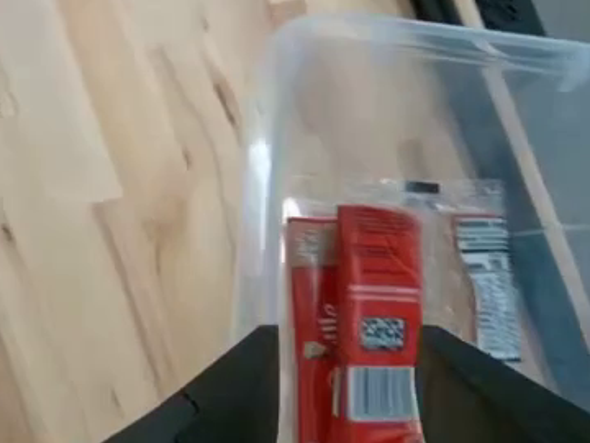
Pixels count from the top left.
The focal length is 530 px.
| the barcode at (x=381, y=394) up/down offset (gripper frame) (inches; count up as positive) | -4.2 |
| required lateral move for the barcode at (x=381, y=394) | right |
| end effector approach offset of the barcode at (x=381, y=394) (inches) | 5.4 |
